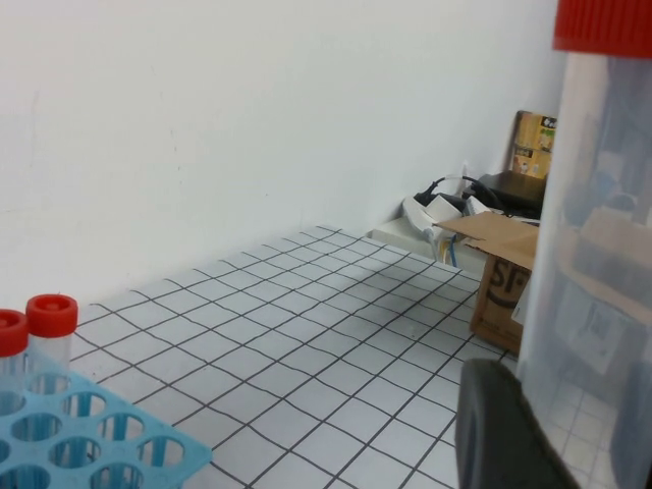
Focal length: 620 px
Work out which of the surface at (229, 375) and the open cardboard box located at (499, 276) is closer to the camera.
The surface at (229, 375).
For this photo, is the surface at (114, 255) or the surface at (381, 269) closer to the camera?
The surface at (114, 255).
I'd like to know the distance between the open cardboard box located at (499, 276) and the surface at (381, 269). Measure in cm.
About 23.3 cm.
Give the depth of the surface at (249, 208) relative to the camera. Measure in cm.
About 84.0 cm.
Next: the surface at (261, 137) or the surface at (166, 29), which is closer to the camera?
The surface at (166, 29).
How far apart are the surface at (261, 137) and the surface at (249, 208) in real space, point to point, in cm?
About 9.8 cm.
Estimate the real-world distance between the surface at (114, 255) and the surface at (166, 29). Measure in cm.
About 23.4 cm.
